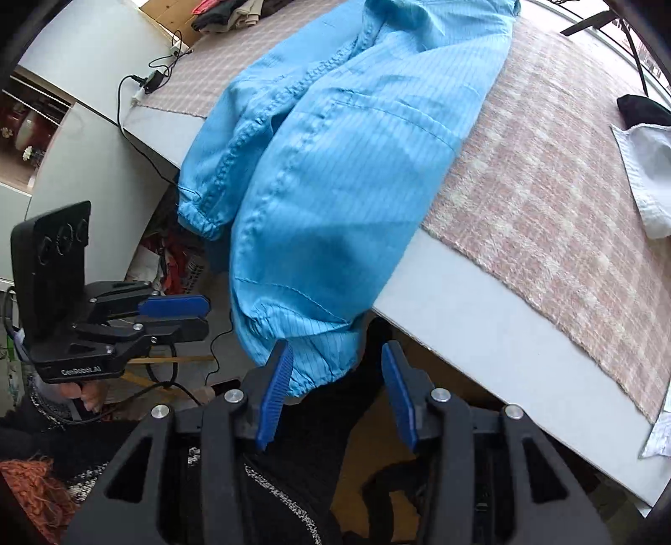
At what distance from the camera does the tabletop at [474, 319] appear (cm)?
16.6 centimeters

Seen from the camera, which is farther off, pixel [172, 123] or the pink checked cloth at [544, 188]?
pixel [172, 123]

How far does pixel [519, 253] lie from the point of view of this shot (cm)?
16.0 centimeters

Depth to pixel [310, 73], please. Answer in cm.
20.8 centimeters

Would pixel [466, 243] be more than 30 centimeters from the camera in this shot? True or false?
false

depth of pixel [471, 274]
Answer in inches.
6.7 inches

